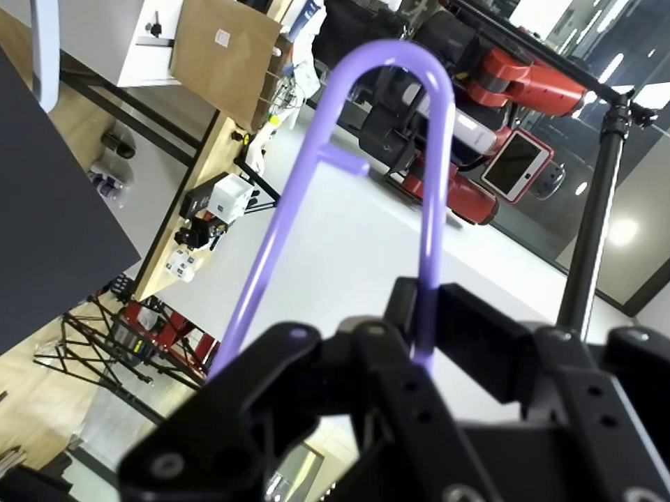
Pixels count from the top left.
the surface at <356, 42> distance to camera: 70 inches
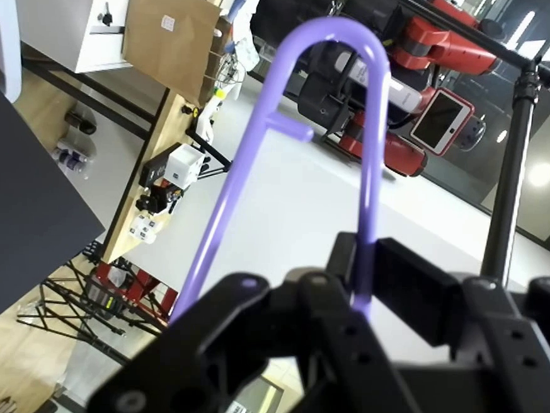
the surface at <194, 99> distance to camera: 56 inches
